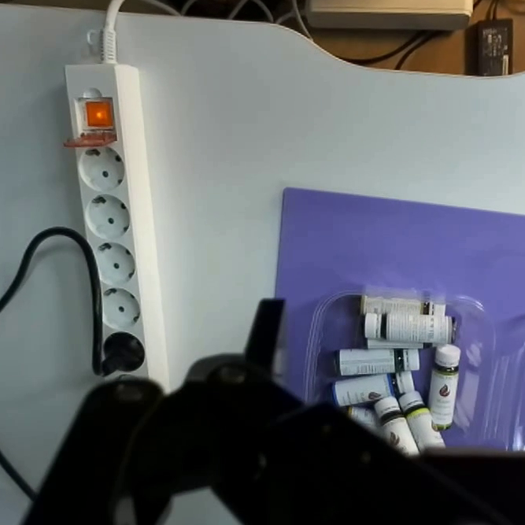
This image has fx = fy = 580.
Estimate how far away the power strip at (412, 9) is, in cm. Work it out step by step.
True span: about 31.7 cm
Edge pixels: (304, 8), (472, 11)
Span in the image = sqrt((472 - 304)^2 + (11 - 8)^2) = 168 px
Depth = focal length * true span / span in the image = 580 * 31.7 / 168 = 109.4 cm
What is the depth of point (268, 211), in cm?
52.6
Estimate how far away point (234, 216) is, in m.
0.53
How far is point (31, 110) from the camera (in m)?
0.52
